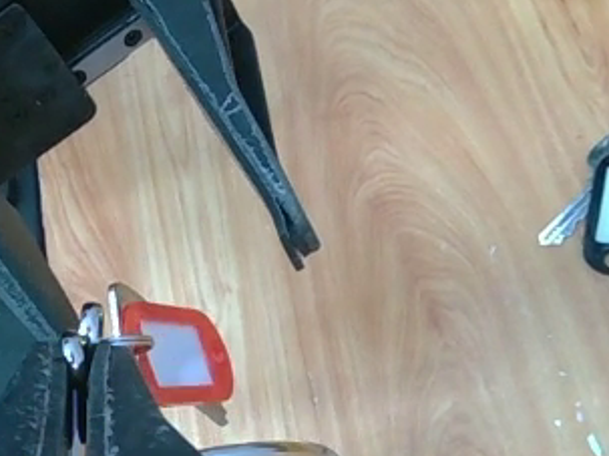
From this vantage point, how far off is the surface at (x=489, y=298)? Use a full sentence.
=> The distance between the lens and the surface at (x=489, y=298) is 36.4 cm.
From this vantage point, how far off is the surface at (x=521, y=374)? Use a full sentence.
=> Seen from the camera, the surface at (x=521, y=374) lies at a depth of 35.2 cm.
From the camera, how far is the surface at (x=553, y=197)? Use a full sentence.
=> From where the picture was taken, the surface at (x=553, y=197) is about 37.2 cm away.
If you measured straight from the surface at (x=372, y=248) to the surface at (x=489, y=298) with a ruler, what would you get? Use a full sentence.
=> The surface at (x=489, y=298) lies at a distance from the surface at (x=372, y=248) of about 5.0 cm.
Checking: how far is the surface at (x=312, y=426) from my camera right now? Use a full sentence.
=> The image puts the surface at (x=312, y=426) at a depth of 36.4 cm.
depth of the surface at (x=555, y=240)
Use a full sentence.
=> Measured from the camera, the surface at (x=555, y=240) is 36.5 cm away.
